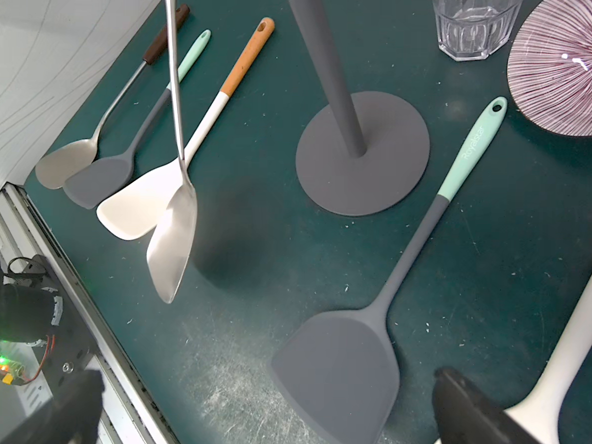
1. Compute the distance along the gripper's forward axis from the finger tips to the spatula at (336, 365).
~13.5 centimeters
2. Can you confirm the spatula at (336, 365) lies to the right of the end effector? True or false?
True
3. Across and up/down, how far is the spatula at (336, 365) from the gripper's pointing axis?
6.0 centimeters right, 16.0 centimeters down
